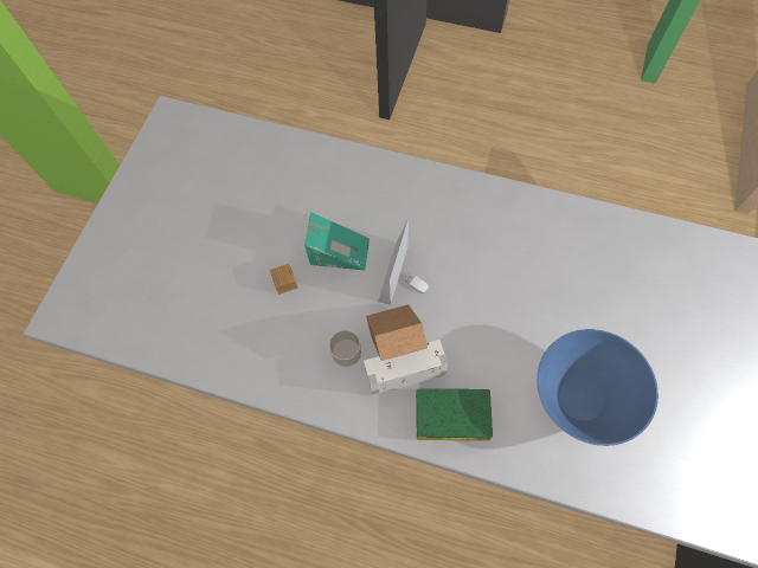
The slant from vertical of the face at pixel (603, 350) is 30°.
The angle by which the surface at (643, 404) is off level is 63°.
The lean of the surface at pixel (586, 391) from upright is 90°.
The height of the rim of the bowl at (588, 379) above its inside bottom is 0.08 metres.
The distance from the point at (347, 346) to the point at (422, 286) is 0.16 metres.
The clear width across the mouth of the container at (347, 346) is 0.05 metres.
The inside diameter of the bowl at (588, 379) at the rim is 0.16 metres.
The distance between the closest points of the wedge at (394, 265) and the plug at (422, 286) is 0.01 metres.
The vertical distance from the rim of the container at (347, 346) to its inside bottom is 0.04 metres.
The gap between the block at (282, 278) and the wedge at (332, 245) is 0.03 metres.
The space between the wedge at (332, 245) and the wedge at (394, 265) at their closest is 0.04 metres.
